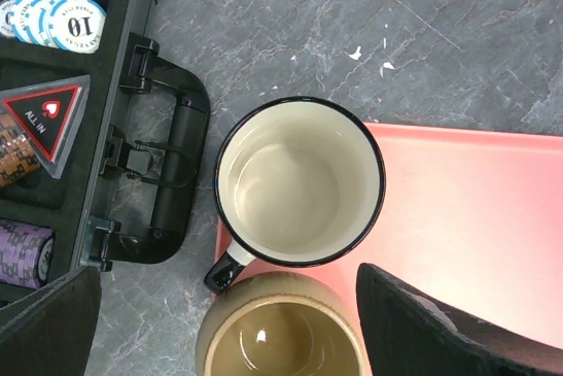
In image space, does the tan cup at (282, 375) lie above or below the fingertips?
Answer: below
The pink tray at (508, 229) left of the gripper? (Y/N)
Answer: N
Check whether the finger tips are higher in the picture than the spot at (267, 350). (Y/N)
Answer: Y
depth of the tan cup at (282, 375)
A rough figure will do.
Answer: roughly 0.31 m
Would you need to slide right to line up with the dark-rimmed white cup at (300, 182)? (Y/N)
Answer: Y
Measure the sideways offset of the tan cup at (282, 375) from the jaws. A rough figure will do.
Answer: 0.04 m to the right
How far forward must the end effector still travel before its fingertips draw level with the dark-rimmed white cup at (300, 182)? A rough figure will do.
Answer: roughly 0.14 m
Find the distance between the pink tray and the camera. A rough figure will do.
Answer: roughly 0.32 m
